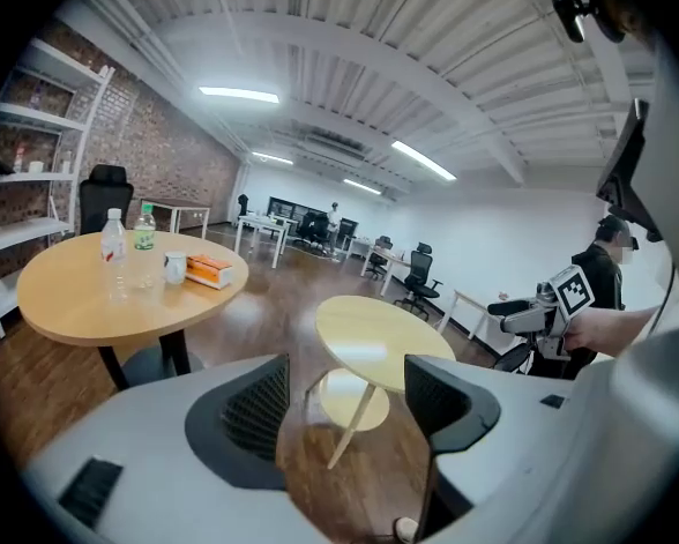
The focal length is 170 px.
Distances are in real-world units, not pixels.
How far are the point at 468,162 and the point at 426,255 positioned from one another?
2084 millimetres

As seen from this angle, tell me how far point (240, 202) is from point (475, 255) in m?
6.149

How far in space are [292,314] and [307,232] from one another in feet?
13.011

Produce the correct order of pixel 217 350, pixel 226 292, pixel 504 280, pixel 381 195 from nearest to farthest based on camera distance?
pixel 226 292 → pixel 217 350 → pixel 504 280 → pixel 381 195

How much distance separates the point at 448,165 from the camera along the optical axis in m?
2.963

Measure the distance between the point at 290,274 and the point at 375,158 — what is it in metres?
3.604

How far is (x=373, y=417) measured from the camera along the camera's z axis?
0.656m

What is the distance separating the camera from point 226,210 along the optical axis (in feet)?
16.999

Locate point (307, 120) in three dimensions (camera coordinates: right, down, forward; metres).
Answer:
(-0.570, -2.583, 2.396)

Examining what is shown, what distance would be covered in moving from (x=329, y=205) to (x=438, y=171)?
3.720 meters

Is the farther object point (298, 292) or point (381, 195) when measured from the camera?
point (381, 195)

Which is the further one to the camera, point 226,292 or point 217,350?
point 217,350

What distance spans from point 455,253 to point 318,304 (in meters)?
2.892

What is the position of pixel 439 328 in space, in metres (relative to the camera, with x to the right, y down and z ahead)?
(1.333, 0.768, 2.070)

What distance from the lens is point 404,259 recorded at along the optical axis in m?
3.509

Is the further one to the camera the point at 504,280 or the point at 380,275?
the point at 380,275

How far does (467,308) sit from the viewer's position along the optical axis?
2.584 m

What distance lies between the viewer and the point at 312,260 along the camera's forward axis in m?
4.235

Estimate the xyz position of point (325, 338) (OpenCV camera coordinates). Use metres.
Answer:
(-0.043, 0.198, 0.495)

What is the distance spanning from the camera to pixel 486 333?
2.119 meters

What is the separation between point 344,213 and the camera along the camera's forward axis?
554.4cm

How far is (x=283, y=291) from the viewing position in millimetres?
2223

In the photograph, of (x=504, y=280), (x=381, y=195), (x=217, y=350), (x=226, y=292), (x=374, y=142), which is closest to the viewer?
(x=226, y=292)
